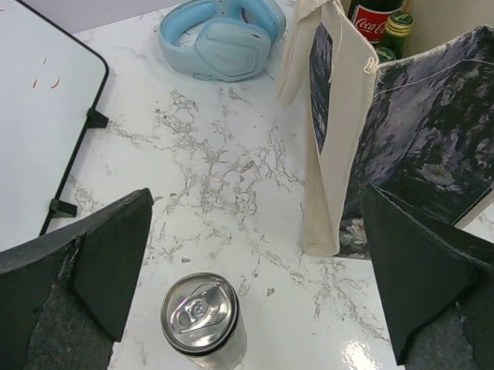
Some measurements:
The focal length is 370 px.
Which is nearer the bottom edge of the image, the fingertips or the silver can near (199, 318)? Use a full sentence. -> The silver can near (199, 318) is nearer the bottom of the image than the fingertips.
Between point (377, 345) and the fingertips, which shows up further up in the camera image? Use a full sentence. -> In the camera image, the fingertips appear further up.
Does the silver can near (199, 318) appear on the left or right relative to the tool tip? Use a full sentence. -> The silver can near (199, 318) lies to the gripper's left.
